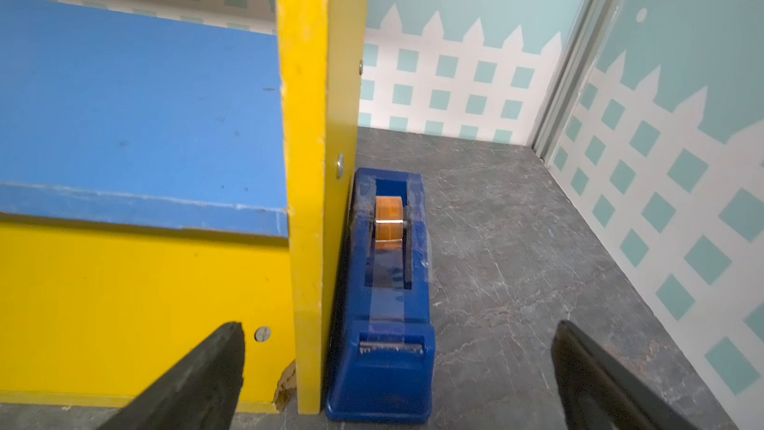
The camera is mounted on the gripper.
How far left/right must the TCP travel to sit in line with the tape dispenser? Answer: 0.4 inches to the left to line up with the tape dispenser.
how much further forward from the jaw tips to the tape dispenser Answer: 2.4 inches forward.
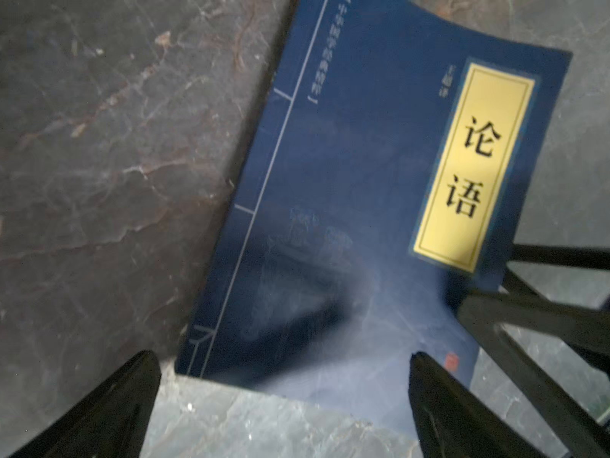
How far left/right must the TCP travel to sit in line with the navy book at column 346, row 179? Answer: 1.2 inches to the right to line up with the navy book.
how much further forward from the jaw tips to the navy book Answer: 1.9 inches forward.
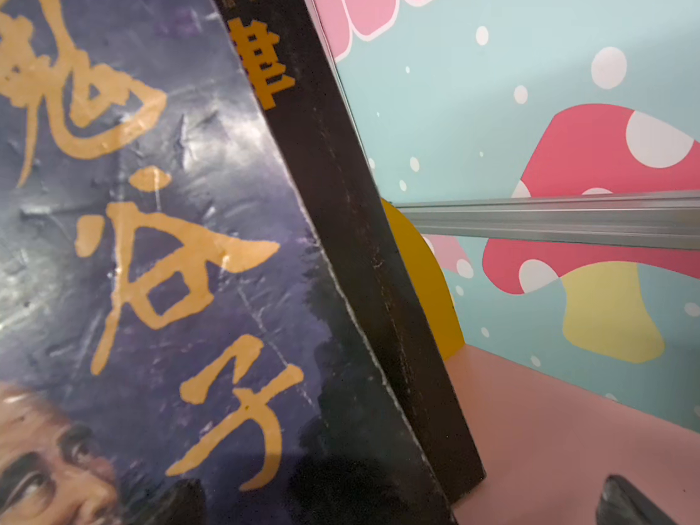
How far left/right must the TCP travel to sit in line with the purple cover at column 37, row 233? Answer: 3.1 inches to the left to line up with the purple cover at column 37, row 233.
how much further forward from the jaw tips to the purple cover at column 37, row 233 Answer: 0.8 inches forward.
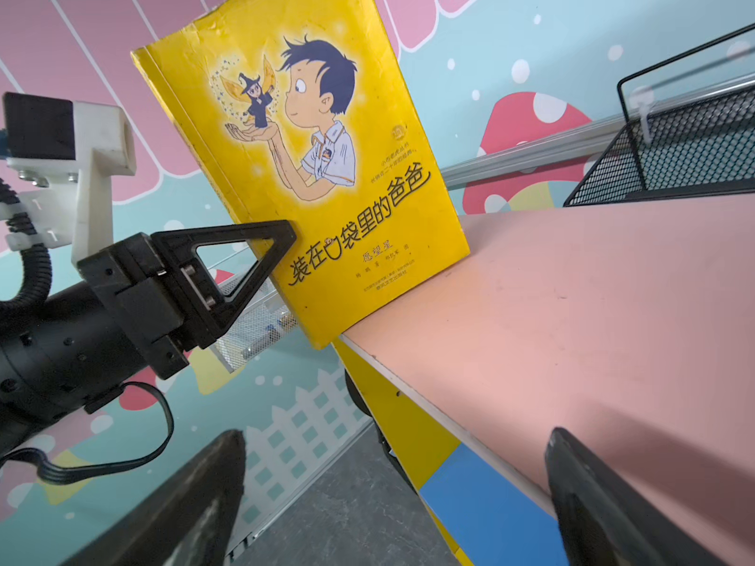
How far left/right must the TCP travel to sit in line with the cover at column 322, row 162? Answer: 2.2 inches to the left to line up with the cover at column 322, row 162.
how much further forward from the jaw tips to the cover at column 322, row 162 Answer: 6.9 inches forward.
